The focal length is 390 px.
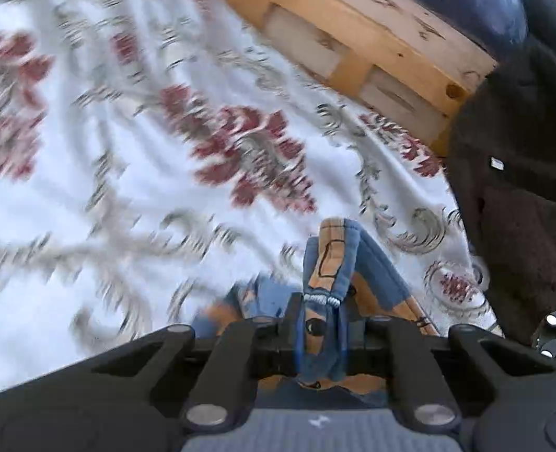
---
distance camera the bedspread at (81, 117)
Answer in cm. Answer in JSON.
{"value_cm": 30.1}
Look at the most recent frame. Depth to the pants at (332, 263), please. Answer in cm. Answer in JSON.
{"value_cm": 13.5}
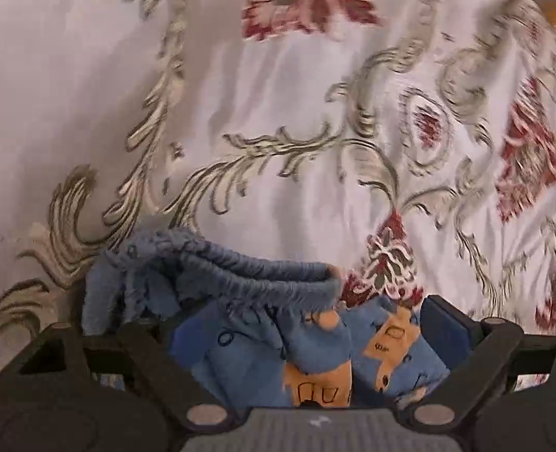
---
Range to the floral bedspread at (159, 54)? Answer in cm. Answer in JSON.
{"value_cm": 13.4}
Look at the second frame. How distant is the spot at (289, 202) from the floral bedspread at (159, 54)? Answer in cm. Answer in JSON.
{"value_cm": 13.1}
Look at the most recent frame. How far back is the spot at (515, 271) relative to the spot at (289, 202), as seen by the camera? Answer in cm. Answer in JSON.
{"value_cm": 19.4}
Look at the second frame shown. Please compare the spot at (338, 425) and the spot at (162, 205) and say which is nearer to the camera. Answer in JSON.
{"value": "spot at (338, 425)"}
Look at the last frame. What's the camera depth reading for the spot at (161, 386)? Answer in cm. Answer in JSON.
{"value_cm": 7.1}
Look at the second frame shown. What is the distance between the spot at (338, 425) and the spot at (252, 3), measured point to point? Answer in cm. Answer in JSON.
{"value_cm": 20.0}
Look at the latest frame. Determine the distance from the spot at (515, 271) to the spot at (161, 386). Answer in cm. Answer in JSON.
{"value_cm": 49.4}
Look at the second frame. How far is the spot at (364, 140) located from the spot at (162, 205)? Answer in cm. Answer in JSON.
{"value_cm": 15.9}
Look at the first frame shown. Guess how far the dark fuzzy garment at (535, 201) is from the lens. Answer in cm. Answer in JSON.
{"value_cm": 44.8}
